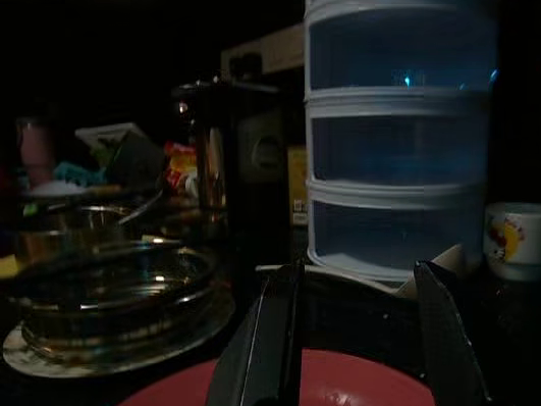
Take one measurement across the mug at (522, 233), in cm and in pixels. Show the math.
Physical size ≈ 10.0 cm
Edges: (519, 281), (524, 203)
Size in the image = √((524 - 519)² + (281 - 203)²) = 78 px
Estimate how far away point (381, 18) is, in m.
0.460
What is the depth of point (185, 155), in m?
1.027
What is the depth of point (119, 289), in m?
0.392
